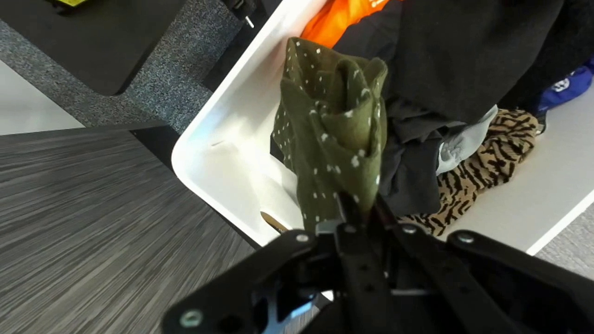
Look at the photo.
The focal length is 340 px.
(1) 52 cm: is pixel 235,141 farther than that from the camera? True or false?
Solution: false
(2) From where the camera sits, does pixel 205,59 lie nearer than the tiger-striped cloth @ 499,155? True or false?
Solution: false
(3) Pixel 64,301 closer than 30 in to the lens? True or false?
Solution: true
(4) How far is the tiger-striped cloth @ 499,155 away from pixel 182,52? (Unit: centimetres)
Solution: Somewhere around 100.6 cm.
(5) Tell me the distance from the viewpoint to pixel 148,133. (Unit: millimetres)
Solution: Maybe 955 mm.
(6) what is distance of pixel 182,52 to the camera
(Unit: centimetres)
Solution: That's 109.9 cm.
